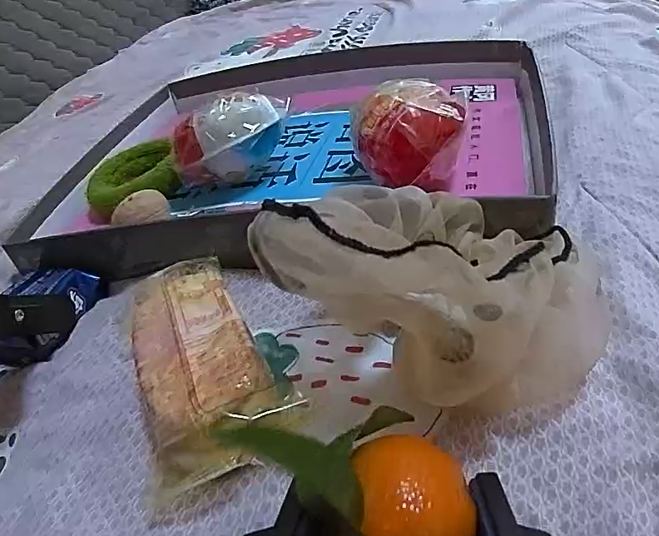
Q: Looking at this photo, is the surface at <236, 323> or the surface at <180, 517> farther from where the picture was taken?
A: surface at <236, 323>
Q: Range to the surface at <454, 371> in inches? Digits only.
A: 4.4
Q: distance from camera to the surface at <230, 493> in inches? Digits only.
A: 5.2
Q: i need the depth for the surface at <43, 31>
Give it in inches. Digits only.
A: 32.2
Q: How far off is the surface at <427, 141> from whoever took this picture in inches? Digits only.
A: 8.1
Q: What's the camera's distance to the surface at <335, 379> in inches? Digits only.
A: 6.2
